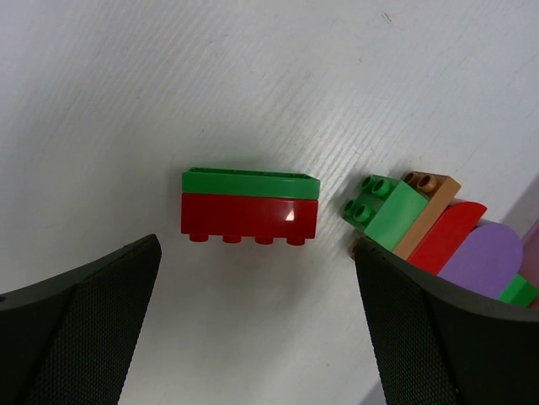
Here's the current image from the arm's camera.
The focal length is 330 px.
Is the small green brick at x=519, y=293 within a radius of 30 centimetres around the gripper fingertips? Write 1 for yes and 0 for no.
1
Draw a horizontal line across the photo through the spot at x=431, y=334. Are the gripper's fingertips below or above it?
above
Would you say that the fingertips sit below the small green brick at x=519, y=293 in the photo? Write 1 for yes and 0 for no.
0
